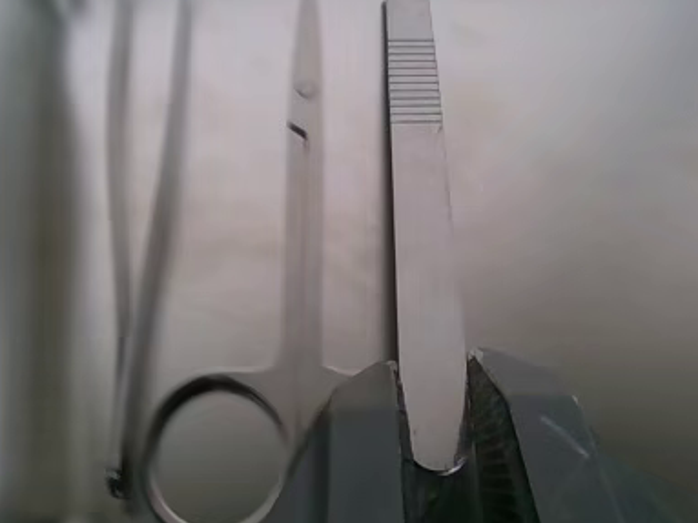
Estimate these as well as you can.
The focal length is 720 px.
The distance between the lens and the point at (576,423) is 7 cm.
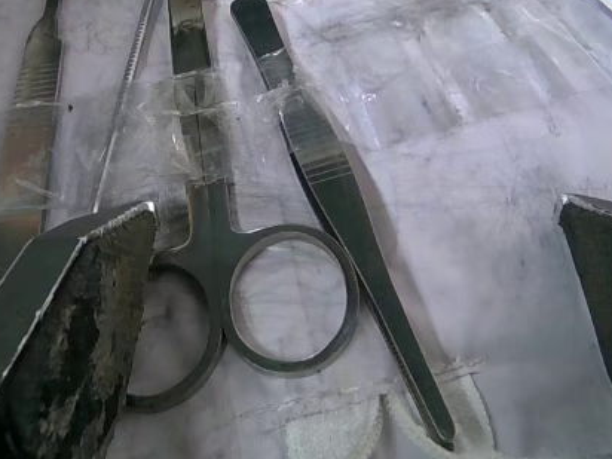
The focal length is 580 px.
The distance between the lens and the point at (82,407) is 7 cm.
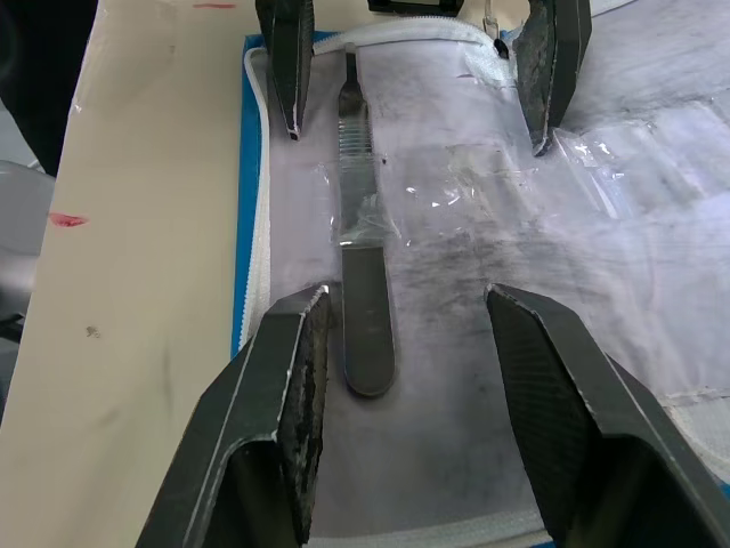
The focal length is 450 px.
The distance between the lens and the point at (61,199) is 13 cm.
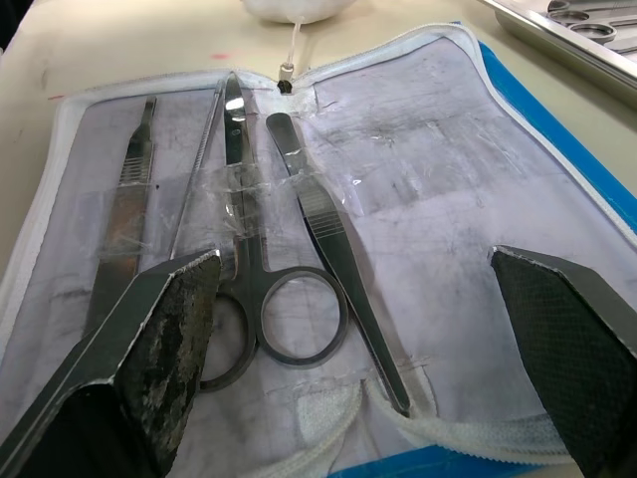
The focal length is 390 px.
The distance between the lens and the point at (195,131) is 14 cm.
